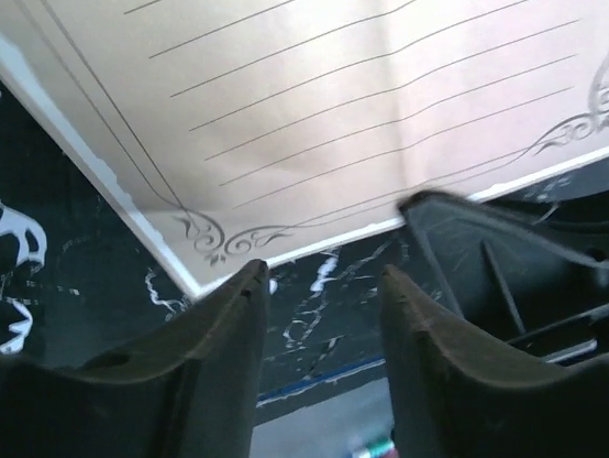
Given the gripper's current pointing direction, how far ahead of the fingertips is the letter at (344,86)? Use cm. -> Approx. 4.9 cm.
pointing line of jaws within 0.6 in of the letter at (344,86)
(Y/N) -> N
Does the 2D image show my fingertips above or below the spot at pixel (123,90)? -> Below.
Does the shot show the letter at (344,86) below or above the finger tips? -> Above.
